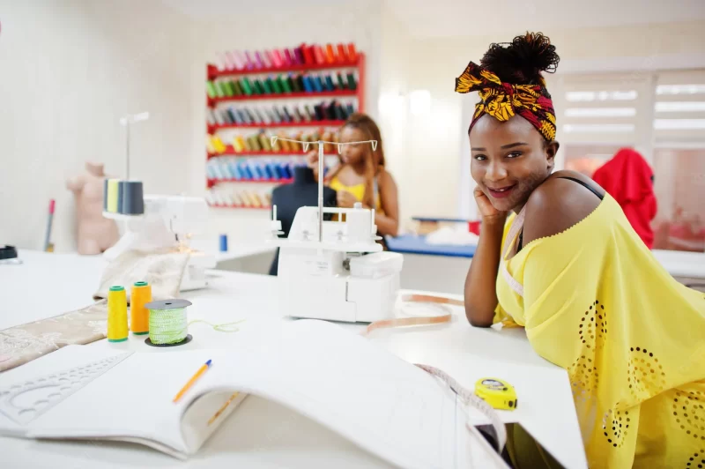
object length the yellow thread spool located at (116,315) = 0.099 metres
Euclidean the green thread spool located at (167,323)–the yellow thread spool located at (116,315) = 0.103 metres
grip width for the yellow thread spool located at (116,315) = 0.033 metres
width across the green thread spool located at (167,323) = 0.069 metres
